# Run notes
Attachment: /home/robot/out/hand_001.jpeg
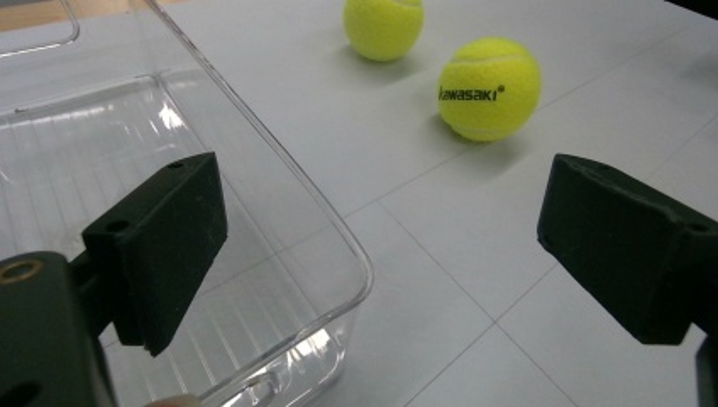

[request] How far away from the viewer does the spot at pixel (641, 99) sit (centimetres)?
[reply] approx. 32.7 cm
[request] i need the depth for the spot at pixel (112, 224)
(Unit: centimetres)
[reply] approx. 6.5 cm
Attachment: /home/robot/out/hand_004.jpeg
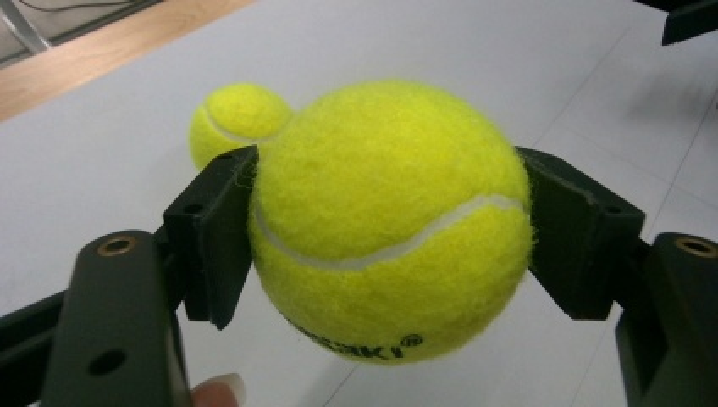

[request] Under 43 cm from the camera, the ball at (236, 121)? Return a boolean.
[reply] true
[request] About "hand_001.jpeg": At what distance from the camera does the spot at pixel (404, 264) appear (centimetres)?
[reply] approx. 19.2 cm
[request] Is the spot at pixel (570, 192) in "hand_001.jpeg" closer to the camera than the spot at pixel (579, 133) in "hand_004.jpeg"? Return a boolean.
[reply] true
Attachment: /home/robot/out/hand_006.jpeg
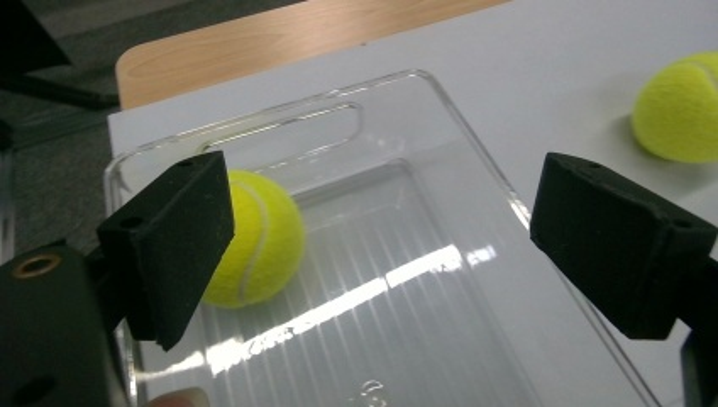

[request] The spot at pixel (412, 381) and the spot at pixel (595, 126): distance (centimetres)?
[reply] approx. 21.7 cm
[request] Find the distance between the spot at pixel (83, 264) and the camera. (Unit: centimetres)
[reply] approx. 6.4 cm
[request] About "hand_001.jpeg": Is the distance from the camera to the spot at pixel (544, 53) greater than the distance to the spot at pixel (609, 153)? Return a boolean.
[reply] true
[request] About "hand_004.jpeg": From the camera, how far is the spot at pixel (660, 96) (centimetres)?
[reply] approx. 32.3 cm
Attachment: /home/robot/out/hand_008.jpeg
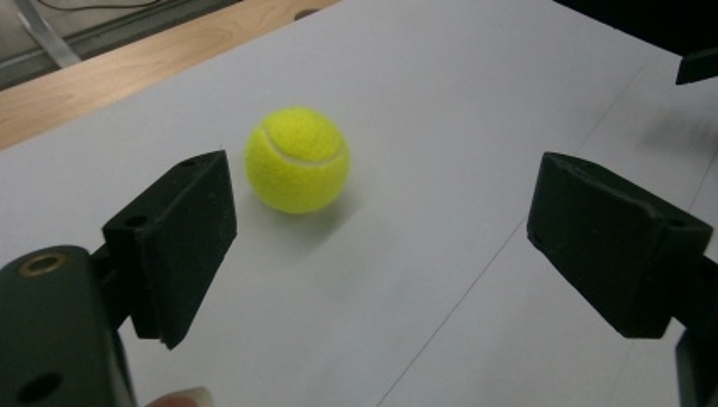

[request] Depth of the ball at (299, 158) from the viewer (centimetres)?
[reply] approx. 20.5 cm
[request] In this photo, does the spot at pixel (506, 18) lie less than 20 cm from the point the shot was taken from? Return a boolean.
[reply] false
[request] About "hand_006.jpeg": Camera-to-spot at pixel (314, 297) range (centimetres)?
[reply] approx. 20.3 cm
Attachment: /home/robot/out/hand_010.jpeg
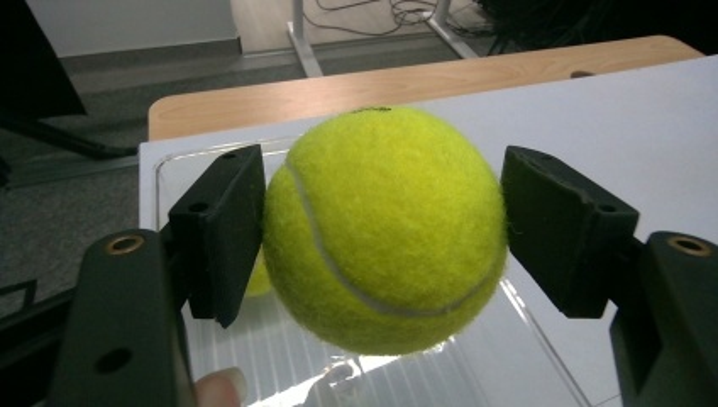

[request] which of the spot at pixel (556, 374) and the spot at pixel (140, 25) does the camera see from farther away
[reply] the spot at pixel (140, 25)
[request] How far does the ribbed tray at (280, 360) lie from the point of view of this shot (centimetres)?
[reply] approx. 21.3 cm
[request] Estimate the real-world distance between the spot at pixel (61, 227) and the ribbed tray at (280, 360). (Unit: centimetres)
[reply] approx. 117.3 cm
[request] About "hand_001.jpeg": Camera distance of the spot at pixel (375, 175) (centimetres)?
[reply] approx. 23.0 cm
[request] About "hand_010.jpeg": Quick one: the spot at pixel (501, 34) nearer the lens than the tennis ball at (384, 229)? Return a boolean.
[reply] false
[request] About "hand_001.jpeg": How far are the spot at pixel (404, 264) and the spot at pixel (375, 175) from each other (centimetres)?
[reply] approx. 6.4 cm
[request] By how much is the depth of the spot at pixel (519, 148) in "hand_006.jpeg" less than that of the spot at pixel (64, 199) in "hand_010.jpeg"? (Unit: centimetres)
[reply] 86.9 cm
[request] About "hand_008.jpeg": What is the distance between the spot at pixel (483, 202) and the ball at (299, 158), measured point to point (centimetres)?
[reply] approx. 14.5 cm
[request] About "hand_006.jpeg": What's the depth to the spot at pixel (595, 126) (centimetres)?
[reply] approx. 26.1 cm
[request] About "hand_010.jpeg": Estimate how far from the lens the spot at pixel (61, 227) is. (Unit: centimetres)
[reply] approx. 105.5 cm
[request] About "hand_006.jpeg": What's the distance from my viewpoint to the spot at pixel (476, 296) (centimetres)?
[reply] approx. 20.5 cm
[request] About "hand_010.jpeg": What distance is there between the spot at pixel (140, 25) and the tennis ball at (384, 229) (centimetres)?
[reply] approx. 189.8 cm
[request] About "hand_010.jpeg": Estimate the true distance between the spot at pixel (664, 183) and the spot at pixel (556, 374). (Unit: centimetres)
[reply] approx. 24.2 cm
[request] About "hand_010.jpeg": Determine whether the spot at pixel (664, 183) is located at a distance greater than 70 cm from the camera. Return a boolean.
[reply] false
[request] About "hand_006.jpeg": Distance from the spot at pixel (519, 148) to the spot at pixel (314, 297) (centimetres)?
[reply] approx. 16.9 cm
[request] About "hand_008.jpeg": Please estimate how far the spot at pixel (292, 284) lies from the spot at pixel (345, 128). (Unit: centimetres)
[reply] approx. 14.0 cm
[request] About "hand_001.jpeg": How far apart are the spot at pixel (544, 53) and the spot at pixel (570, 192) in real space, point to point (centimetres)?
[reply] approx. 34.2 cm
